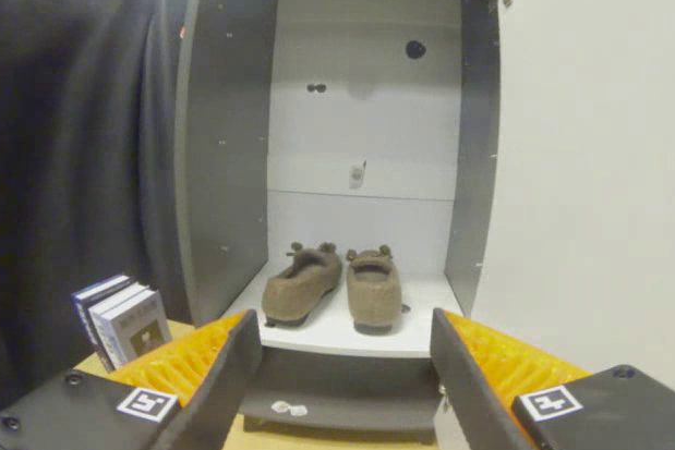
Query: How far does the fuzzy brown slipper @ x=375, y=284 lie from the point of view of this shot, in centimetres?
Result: 43.7
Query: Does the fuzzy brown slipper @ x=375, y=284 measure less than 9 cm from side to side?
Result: Yep
